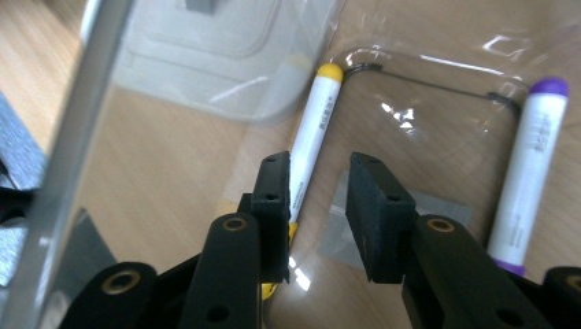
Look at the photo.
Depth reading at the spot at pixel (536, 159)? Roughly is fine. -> around 139 millimetres
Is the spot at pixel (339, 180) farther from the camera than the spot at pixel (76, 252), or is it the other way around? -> the spot at pixel (76, 252)
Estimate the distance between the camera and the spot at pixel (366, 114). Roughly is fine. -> around 174 millimetres
